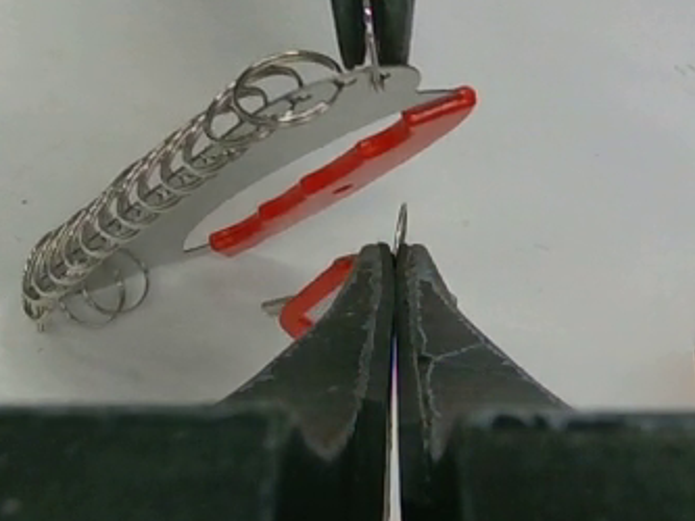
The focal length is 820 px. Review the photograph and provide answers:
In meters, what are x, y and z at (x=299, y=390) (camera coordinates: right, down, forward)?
(-0.005, 0.013, 0.084)

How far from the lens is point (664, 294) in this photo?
0.403 metres

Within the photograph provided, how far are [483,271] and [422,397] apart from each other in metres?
0.272

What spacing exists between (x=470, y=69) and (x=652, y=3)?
175 mm

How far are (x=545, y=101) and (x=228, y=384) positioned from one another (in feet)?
0.723

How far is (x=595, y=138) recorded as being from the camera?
16.23 inches

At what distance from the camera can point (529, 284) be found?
1.180ft

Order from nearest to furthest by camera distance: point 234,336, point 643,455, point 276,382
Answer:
point 643,455
point 276,382
point 234,336

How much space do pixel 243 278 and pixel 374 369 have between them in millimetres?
208

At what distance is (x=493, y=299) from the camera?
0.348m

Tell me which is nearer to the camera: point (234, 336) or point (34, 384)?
point (34, 384)

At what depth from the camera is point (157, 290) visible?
278 mm

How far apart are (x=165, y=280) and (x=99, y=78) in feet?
0.249

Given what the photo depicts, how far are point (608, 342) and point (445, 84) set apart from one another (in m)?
0.141

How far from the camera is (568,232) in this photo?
38.2 centimetres

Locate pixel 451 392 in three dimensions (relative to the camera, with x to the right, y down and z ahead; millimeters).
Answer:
(10, 13, 82)

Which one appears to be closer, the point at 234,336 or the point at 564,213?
the point at 234,336

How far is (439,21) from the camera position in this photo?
1.246 ft

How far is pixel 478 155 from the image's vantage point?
36.7 centimetres

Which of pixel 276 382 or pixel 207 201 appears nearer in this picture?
pixel 276 382

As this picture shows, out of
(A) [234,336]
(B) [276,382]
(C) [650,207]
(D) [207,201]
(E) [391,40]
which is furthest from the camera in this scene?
(C) [650,207]

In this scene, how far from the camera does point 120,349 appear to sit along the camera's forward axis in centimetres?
26.7

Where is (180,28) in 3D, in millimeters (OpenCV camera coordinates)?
(-64, -89, 310)
